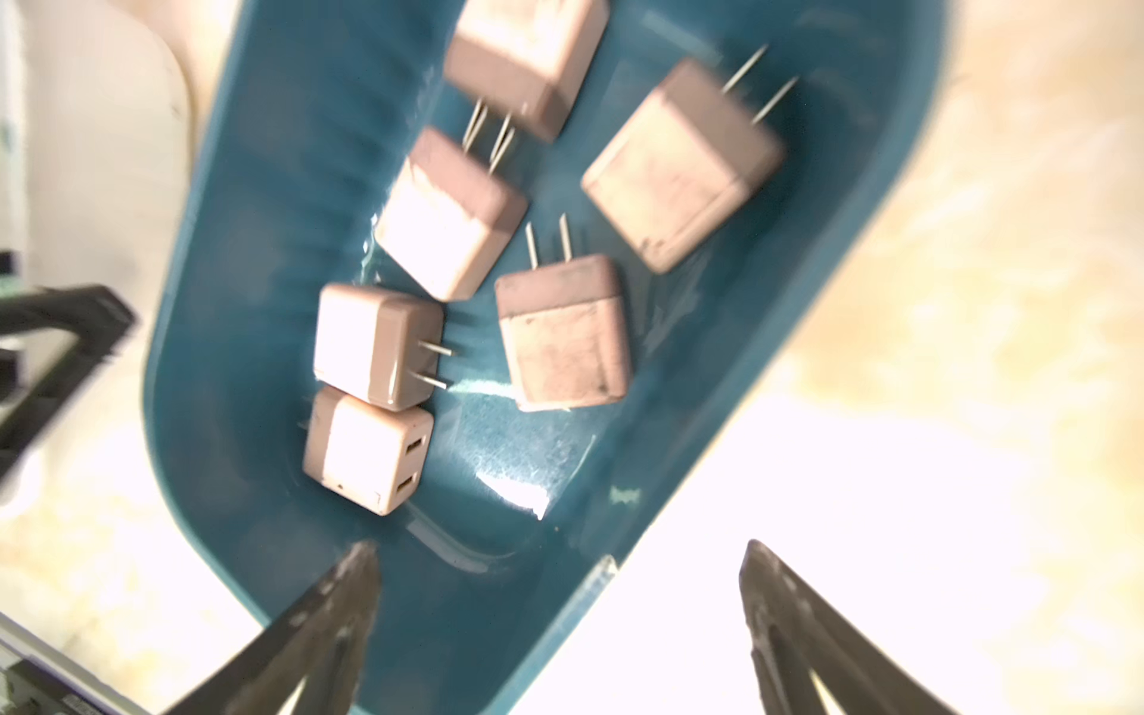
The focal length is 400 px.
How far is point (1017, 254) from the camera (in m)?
0.116
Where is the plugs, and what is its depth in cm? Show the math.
Position in the image: (563, 339)
Endpoints: (499, 322), (623, 305)
Span in pixels = sqrt((623 - 499)^2 + (322 - 305)^2) = 125 px
Real span ≈ 4.3 cm
Distance = focal length * real span / span in pixels = 400 * 4.3 / 125 = 13.8 cm
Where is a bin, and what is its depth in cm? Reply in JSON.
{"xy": [246, 310], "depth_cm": 15.9}
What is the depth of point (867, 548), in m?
0.136
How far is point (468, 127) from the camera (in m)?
0.159
